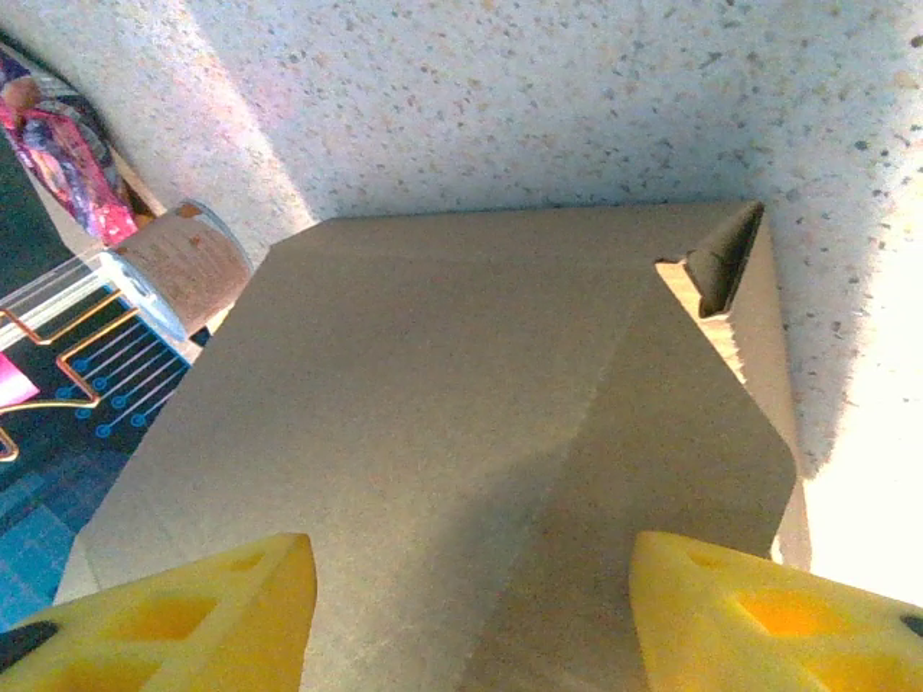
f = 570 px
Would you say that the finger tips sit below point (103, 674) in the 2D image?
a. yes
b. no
b. no
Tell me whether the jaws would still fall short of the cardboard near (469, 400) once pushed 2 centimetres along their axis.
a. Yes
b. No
a. Yes
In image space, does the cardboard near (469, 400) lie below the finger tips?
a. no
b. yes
a. no
